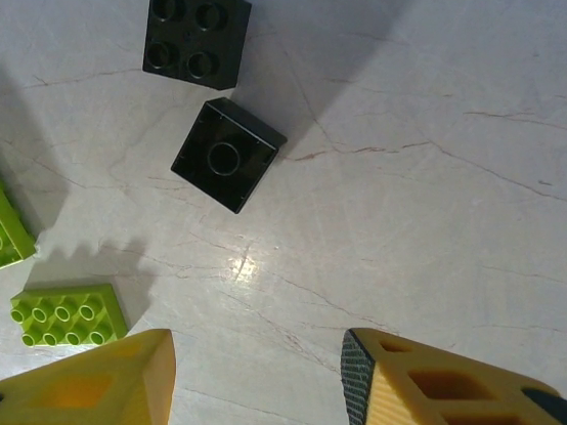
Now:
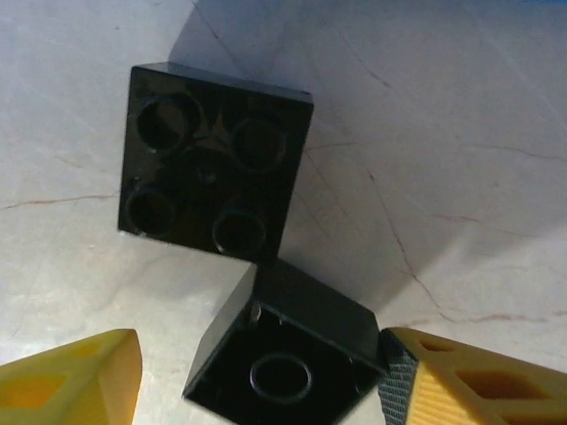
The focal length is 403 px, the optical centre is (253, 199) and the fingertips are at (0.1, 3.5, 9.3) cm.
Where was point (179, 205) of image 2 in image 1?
[172, 52]
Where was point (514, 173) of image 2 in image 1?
[368, 50]
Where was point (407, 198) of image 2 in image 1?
[307, 67]
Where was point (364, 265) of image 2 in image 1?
[285, 112]
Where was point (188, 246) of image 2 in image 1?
[177, 76]
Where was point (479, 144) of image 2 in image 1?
[346, 32]
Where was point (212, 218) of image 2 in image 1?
[188, 59]
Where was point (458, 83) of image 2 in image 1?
out of view
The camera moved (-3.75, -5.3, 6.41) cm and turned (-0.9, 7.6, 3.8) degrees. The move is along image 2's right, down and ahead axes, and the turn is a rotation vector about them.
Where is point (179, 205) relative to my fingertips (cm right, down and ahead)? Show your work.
Match in image 1: (172, 52)
Lens distortion: small
With the camera's turn undone = (172, 52) rotated by (0.9, -7.6, -3.8) degrees = (103, 47)
Disparity in y = 47 - 205 = -158 px
Pixels from centre = 47 - 199 = -152 px
Depth = (focal length · move down - pixels from centre · move ahead) / disparity = (403 · (-5.3) - (-152) · 6.41) / (-158) = (-2135.9 - (-974.32)) / (-158) = -1161.58 / (-158) = 7.4 cm
Right of the camera = (x - centre x) · depth / focal length = (179 - 253) · 7.4 / 403 = -1.4 cm
Down from the camera = (y - centre y) · depth / focal length = (205 - 199) · 7.4 / 403 = 0.1 cm
From the fingertips = (right, down, depth) - fingertips = (-1.4, 0.1, 7.4) - (0.1, 3.5, 9.3) = (-1.5, -3.4, -1.9) cm
Would closing now pinch that exact spot? no
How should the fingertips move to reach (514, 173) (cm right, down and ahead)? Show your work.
Match in image 1: (368, 50)
Lens distortion: small
With the camera's turn undone = (368, 50) rotated by (0.9, -7.6, -3.8) degrees = (303, 41)
Disparity in x = 303 - 514 = -211 px
Pixels from centre = 303 - 253 = 50 px
Depth = (focal length · move right - pixels from centre · move ahead) / disparity = (403 · (-3.75) - 50 · 6.41) / (-211) = (-1511.25 - 320.5) / (-211) = -1831.75 / (-211) = 8.7 cm
Right of the camera = (x - centre x) · depth / focal length = (514 - 253) · 8.7 / 403 = 5.6 cm
Down from the camera = (y - centre y) · depth / focal length = (173 - 199) · 8.7 / 403 = -0.6 cm
From the fingertips = (right, down, depth) - fingertips = (5.6, -0.6, 8.7) - (0.1, 3.5, 9.3) = (5.5, -4.1, -0.6) cm
Would closing now pinch that exact spot? no
